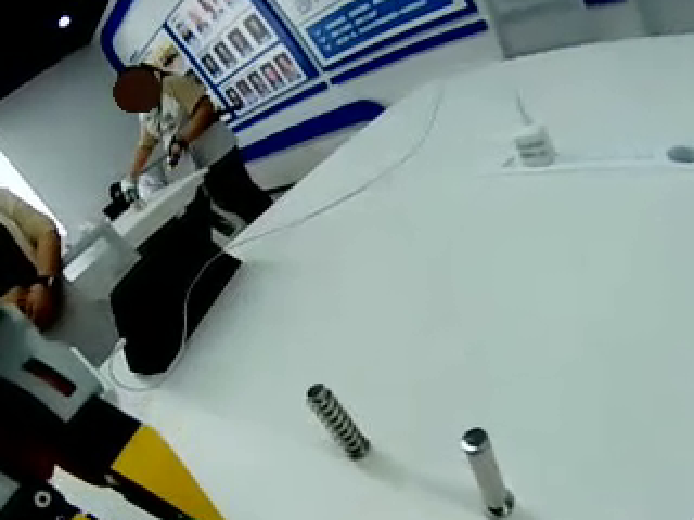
Q1. What distance is pixel (287, 61) from the camera at? No need to be exact. Spell it out.
A1. ten feet

Q2. Which sits closer to the camera, the pins at pixel (489, 473) or pixel (142, 436), in this frame?
A2. pixel (142, 436)

Q3. Give the depth of pixel (311, 146) relative to the camera. No need to be exact. Spell it out.
A3. eleven feet

Q4. What's the depth of pixel (100, 72) in this frame? No need to be exact. Spell it out.
A4. fourteen feet

Q5. Pixel (419, 391) is how far from the camera? No need to be exact. Spell it out.
A5. one foot

Q6. Assess if pixel (413, 85) is at a larger distance from the camera than pixel (456, 425).
A6. yes

